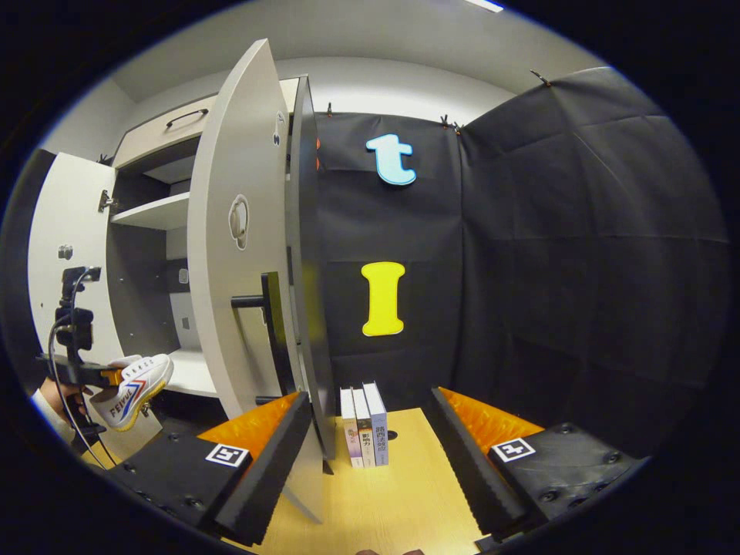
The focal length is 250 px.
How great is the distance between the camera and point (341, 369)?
954 mm

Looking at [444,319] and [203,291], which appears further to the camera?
[444,319]

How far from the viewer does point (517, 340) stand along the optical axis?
758 millimetres

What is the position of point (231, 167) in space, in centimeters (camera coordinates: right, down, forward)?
(-11.2, -10.2, 16.0)

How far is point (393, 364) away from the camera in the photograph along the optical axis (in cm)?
100.1

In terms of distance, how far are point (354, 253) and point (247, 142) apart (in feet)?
2.49

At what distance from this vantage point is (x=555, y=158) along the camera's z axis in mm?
556

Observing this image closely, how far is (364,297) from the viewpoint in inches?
37.82

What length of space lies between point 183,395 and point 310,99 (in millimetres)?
1099

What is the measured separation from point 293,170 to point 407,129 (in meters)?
0.92

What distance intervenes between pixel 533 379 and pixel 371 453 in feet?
1.98

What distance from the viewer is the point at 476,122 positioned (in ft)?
2.94

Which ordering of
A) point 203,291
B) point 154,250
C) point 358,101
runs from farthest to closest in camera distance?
point 358,101 > point 154,250 > point 203,291

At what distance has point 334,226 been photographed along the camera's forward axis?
923 mm

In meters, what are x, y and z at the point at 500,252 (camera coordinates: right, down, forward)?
(0.505, -0.112, 0.858)

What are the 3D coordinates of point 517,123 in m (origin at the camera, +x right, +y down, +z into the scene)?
(0.590, -0.699, 0.668)

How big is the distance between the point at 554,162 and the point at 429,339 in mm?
949

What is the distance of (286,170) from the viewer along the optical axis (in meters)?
0.38

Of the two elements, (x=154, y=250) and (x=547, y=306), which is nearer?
(x=154, y=250)

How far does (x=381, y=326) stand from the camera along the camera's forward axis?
0.98m

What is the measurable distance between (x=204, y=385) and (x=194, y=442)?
488mm

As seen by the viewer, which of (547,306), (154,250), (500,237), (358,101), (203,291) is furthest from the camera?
(358,101)

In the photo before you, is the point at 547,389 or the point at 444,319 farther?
the point at 444,319
